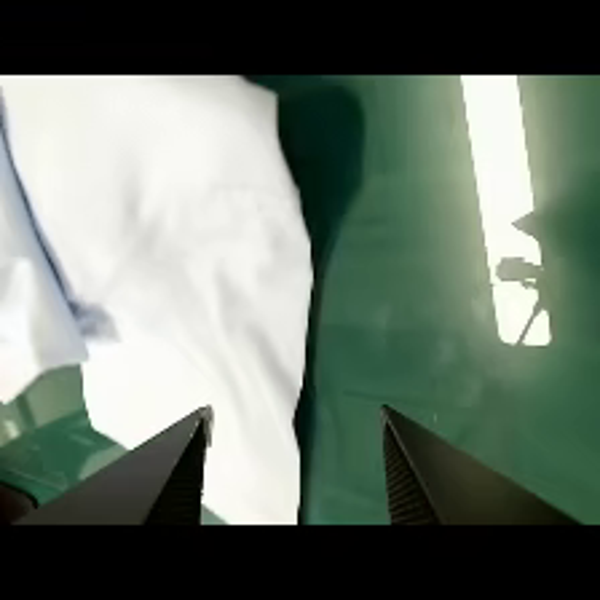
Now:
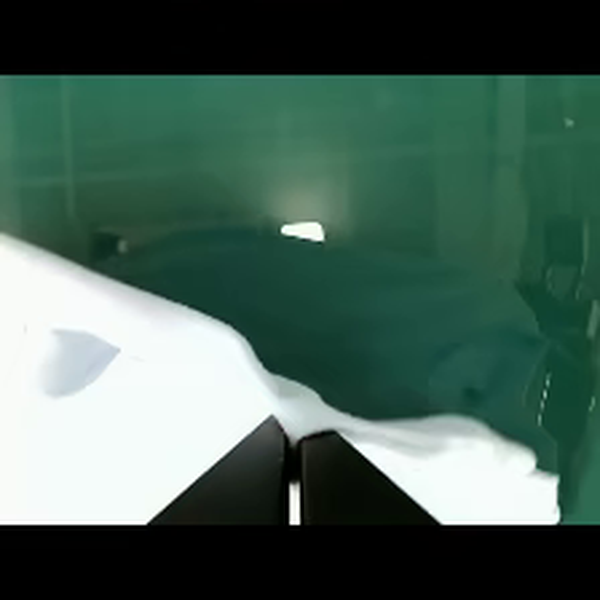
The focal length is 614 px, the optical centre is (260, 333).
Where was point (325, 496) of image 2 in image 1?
on the gripper
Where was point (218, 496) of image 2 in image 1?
on the gripper
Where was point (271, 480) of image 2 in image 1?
on the gripper
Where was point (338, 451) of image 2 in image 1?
on the gripper
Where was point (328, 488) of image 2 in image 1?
on the gripper
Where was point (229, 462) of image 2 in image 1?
on the gripper
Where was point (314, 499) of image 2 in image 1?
on the gripper
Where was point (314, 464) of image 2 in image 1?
on the gripper
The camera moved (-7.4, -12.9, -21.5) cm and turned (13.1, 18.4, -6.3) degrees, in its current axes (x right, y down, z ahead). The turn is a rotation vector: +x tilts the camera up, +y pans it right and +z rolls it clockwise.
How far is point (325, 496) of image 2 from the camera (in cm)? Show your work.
Same point in image 1: it moves with the camera, so can't triangulate
Depth by eye ≈ 11.5 cm
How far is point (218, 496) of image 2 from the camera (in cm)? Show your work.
Same point in image 1: it moves with the camera, so can't triangulate
Depth by eye ≈ 11.3 cm
